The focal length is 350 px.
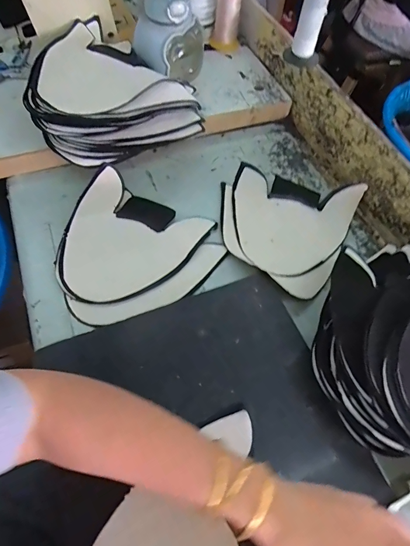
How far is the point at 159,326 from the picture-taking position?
41.9 cm

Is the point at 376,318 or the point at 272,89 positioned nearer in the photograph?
the point at 376,318

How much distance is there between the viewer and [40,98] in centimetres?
48.7

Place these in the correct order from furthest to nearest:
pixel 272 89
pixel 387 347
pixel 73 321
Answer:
pixel 272 89
pixel 73 321
pixel 387 347

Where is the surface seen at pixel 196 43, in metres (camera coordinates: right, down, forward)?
(-0.015, -0.407, 0.622)

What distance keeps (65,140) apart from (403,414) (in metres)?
0.536

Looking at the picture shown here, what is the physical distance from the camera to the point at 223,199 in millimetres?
568

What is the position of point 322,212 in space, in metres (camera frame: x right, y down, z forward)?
(0.188, -0.097, 0.565)

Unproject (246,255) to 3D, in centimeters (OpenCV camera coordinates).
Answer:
(6.1, -2.6, 52.0)

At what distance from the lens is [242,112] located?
0.646 m

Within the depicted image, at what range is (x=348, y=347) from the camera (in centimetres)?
36.2

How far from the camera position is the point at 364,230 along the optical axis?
0.567 metres

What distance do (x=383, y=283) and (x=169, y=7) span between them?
515mm

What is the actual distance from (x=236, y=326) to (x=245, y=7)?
643mm

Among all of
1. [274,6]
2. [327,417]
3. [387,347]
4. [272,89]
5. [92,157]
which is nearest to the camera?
[387,347]

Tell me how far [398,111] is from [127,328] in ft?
3.779

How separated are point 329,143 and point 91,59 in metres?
0.416

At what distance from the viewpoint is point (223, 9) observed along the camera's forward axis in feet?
2.314

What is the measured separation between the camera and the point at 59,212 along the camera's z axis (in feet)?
1.738

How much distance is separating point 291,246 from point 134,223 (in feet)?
0.781

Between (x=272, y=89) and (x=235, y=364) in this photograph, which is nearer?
(x=235, y=364)

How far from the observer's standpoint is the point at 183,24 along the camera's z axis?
0.567 m

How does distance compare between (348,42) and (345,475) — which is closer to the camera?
(345,475)
